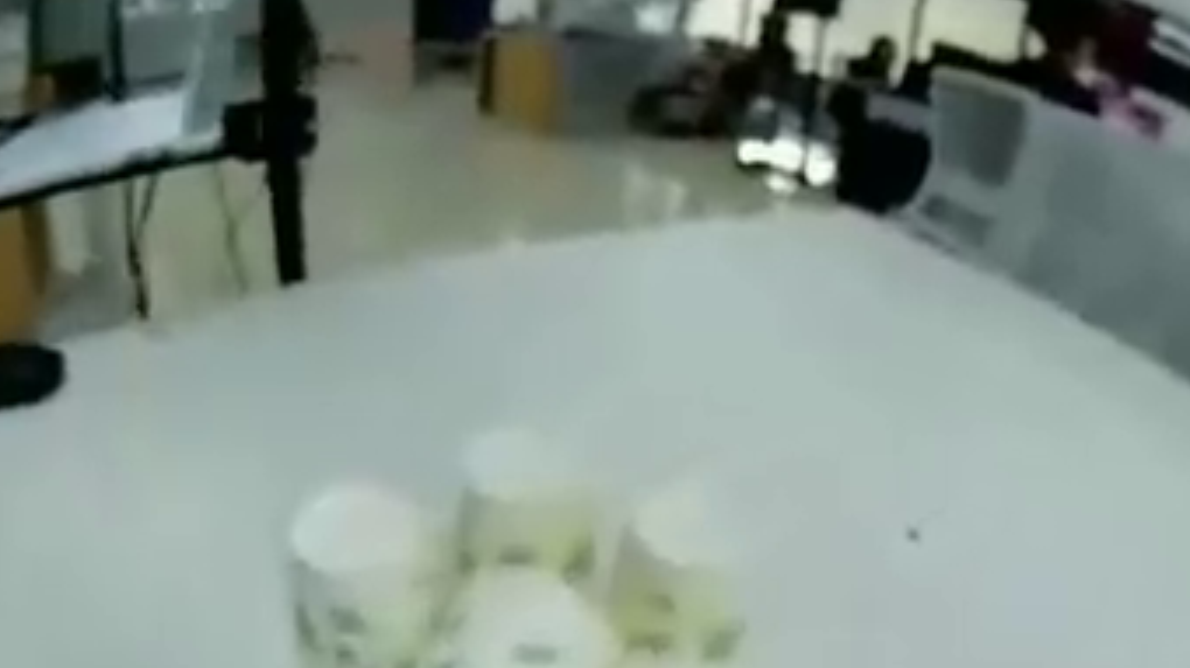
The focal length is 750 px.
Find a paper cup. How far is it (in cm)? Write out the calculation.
Pixel: (530, 505)
Opposite edges: (460, 507), (596, 507)
Size in pixels = 596 - 460 = 136 px
Real size ~ 5.4 cm
Depth = focal length * real size / size in pixels = 750 * 5.4 / 136 = 29.8 cm
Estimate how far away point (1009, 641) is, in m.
0.34
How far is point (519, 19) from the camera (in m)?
5.22
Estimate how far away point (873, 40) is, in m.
4.53
